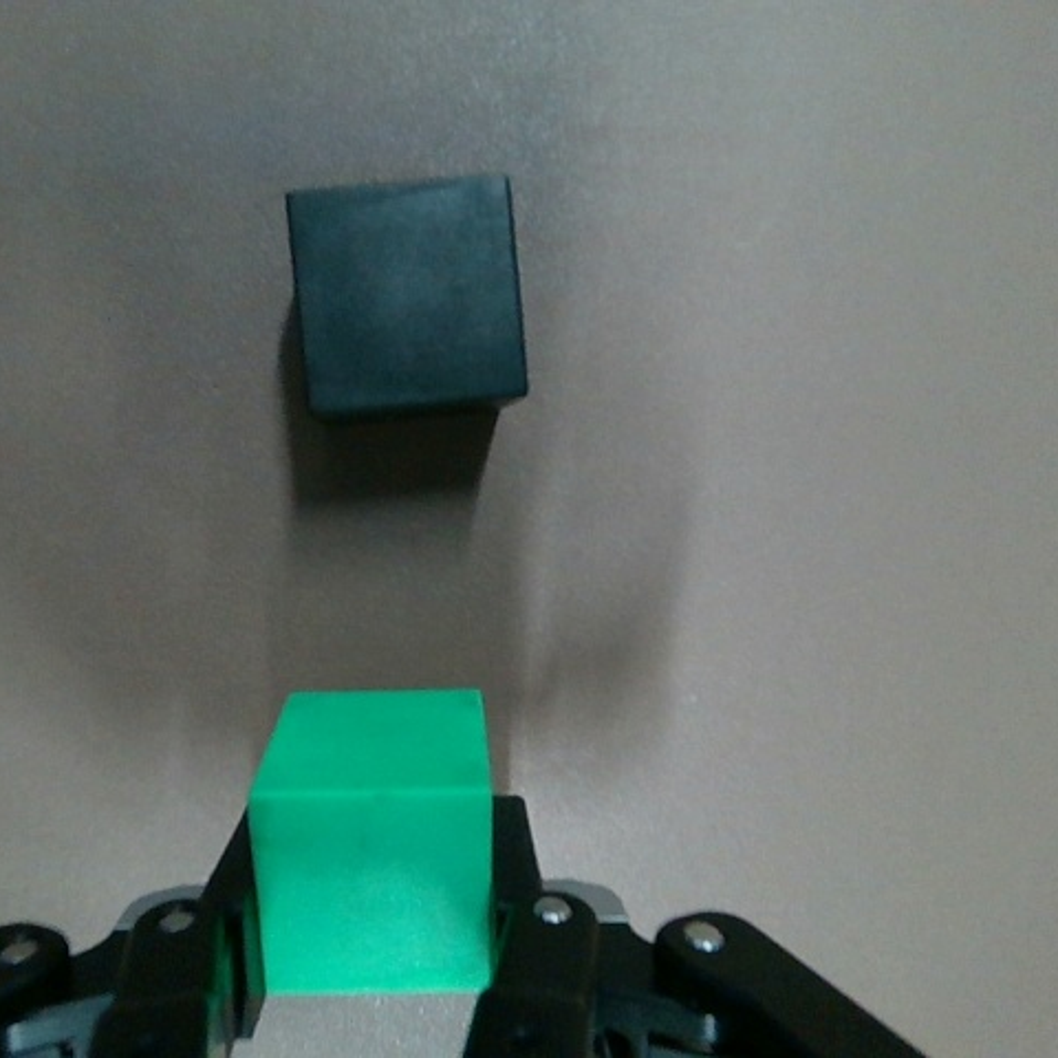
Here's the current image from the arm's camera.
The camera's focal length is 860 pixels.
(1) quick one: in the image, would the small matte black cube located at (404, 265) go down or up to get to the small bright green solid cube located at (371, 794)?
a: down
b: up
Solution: a
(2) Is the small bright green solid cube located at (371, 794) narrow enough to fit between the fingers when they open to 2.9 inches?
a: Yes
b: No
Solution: a
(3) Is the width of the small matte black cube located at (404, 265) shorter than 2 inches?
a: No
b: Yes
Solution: b
